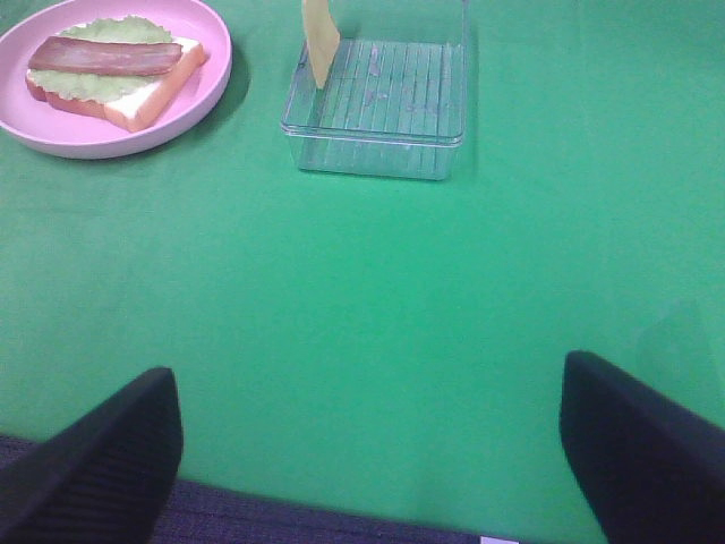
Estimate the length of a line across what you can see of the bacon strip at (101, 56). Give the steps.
Actual span ~ 12.6 cm
Edges: (34, 52), (177, 61)
Span in pixels = sqrt((177 - 34)**2 + (61 - 52)**2) = 143 px
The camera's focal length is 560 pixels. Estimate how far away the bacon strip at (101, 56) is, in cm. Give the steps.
Distance = focal length * actual span / span in pixels = 560 * 12.6 / 143 = 49.3 cm
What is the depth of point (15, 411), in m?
0.341
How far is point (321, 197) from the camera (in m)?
0.432
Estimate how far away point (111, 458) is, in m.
0.090
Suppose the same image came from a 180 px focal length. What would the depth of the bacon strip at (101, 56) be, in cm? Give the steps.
Distance = focal length * actual span / span in pixels = 180 * 12.6 / 143 = 15.9 cm
